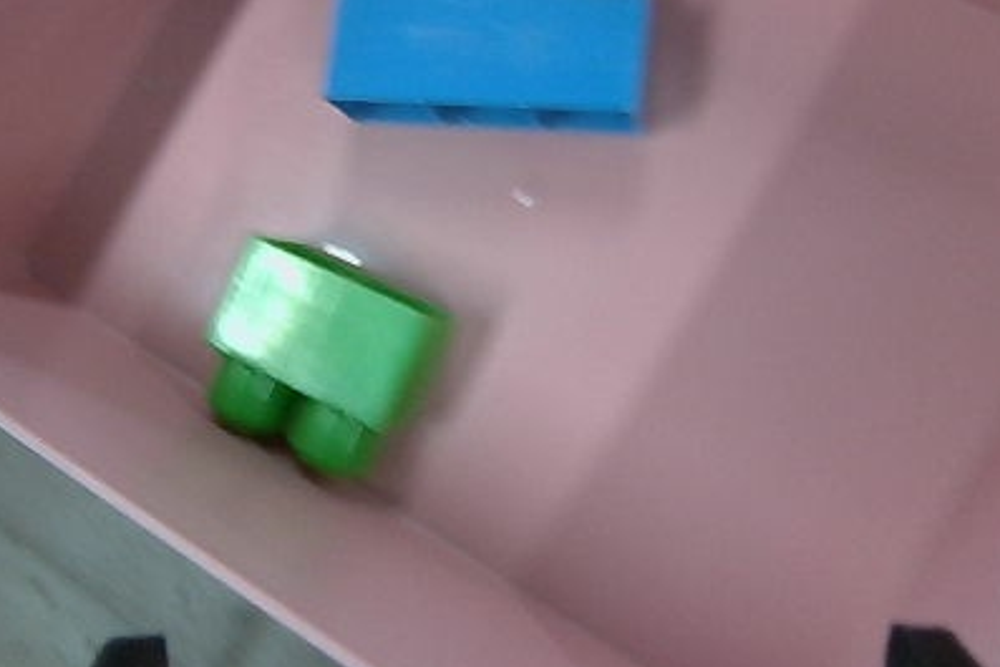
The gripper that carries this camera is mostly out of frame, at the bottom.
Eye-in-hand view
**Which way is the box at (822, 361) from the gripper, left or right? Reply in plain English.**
With the gripper as reference, the box at (822, 361) sits to the right.

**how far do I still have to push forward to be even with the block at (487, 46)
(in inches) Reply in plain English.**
To be level with the block at (487, 46), the gripper must still advance 7.7 inches.

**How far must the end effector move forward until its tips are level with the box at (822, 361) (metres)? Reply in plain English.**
The approach depth from the fingertips to the box at (822, 361) is about 0.185 metres.

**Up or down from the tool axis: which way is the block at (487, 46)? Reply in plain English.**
For pointing at the block at (487, 46), the required vertical shift in the gripper's frame is up.

